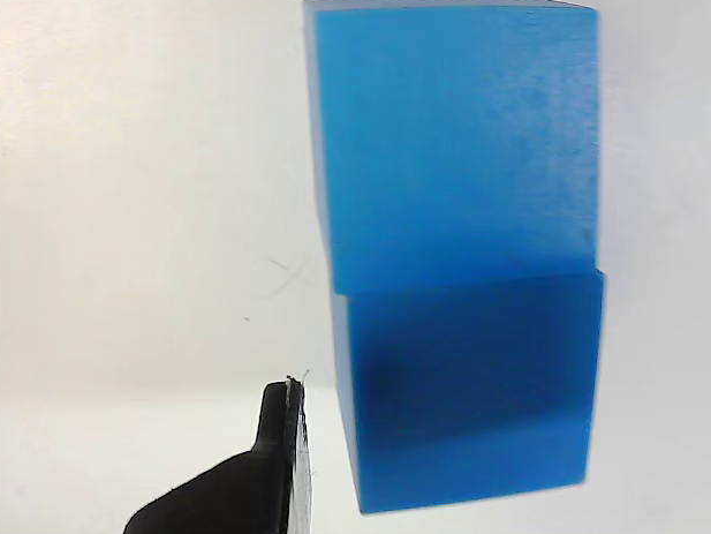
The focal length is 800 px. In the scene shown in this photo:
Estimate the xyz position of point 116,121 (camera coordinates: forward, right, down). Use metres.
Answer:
(0.183, -0.059, -0.036)

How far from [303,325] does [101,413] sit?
6.5 cm

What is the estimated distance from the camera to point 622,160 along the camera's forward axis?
0.20 meters

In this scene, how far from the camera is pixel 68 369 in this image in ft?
0.68

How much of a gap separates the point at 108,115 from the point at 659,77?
142mm

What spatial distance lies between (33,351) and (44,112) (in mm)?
68

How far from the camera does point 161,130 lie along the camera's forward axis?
18.6 cm

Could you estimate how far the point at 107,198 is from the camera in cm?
19.0

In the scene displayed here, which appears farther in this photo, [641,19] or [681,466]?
[681,466]

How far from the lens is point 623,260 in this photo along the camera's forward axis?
21.7 centimetres

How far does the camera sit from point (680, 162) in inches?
8.01

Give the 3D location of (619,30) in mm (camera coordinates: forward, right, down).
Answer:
(186, 67, -61)

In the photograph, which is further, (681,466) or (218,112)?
(681,466)

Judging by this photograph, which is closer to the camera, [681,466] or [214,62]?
[214,62]

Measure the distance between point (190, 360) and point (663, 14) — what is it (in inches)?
6.19

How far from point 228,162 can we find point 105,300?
5.0 centimetres

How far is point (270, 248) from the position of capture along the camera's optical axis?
0.657ft

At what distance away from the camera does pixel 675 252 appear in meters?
0.22

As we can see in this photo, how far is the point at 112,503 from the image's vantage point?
22.7cm

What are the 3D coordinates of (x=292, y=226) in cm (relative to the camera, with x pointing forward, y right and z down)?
(19.9, -1.6, -1.0)
